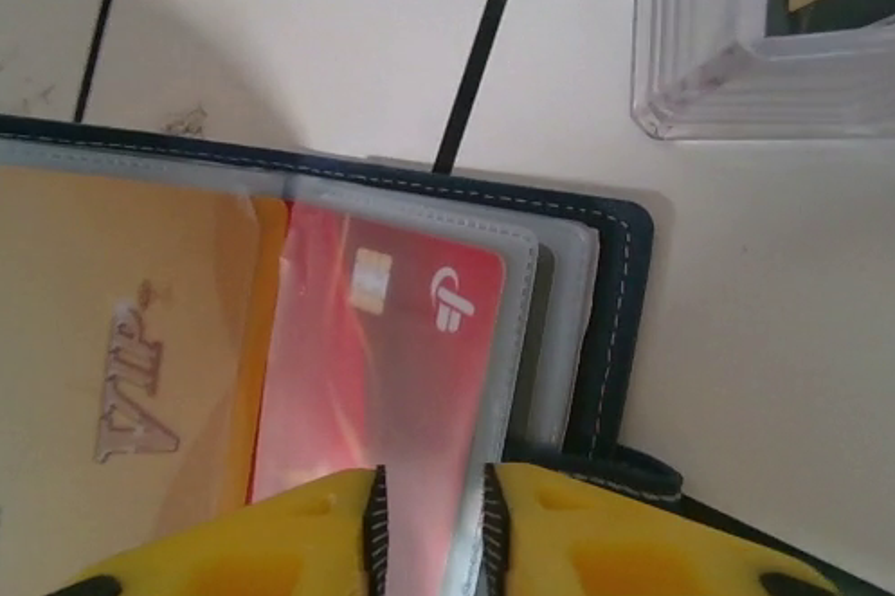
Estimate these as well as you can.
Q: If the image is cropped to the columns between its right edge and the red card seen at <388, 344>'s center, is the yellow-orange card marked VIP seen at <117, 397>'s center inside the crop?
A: no
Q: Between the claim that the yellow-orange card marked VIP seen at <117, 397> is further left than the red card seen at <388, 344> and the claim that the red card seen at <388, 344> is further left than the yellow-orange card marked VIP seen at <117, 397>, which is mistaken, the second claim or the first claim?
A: the second claim
